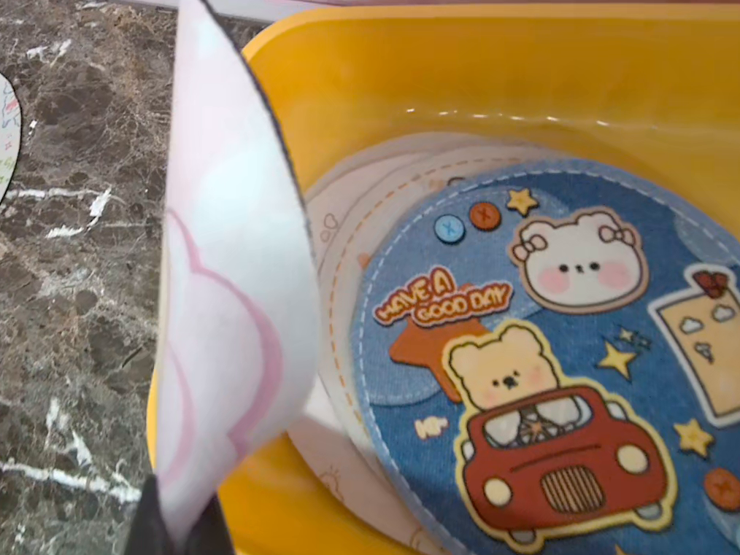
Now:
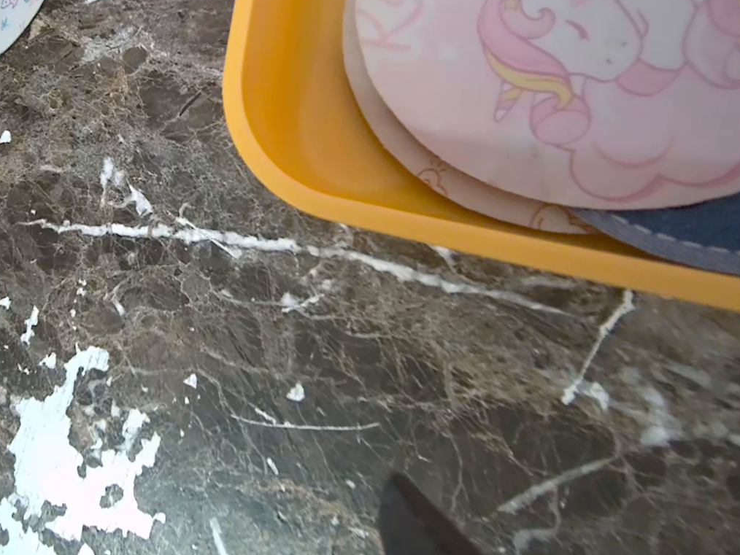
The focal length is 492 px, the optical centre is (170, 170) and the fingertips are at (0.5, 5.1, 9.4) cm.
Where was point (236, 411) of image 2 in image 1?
out of view
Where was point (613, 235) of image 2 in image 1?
out of view
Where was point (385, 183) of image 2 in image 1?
[298, 486]
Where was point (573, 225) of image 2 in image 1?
[442, 553]
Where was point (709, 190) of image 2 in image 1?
[544, 544]
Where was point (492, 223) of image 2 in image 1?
[378, 537]
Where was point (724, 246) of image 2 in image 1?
out of view
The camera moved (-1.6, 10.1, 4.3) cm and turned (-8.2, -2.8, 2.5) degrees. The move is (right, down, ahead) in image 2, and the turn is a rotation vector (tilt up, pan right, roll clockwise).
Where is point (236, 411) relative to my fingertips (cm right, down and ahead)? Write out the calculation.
Same point in image 1: out of view, so can't triangulate
Estimated depth ≈ 23.8 cm
Right of the camera ≈ 3.2 cm
Down from the camera ≈ 10.9 cm
From the fingertips = (right, down, depth) - fingertips = (3.2, 10.9, 23.8) - (0.5, 5.1, 9.4) = (2.7, 5.8, 14.4) cm
If I closed now, would that point be between the fingertips? no
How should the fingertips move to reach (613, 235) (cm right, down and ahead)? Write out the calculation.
Same point in image 1: out of view, so can't triangulate
Estimated depth ≈ 18.0 cm
Right of the camera ≈ 16.3 cm
Down from the camera ≈ 2.2 cm
From the fingertips = (right, down, depth) - fingertips = (16.3, 2.2, 18.0) - (0.5, 5.1, 9.4) = (15.8, -2.9, 8.6) cm
If I closed now, would that point be between the fingertips? no
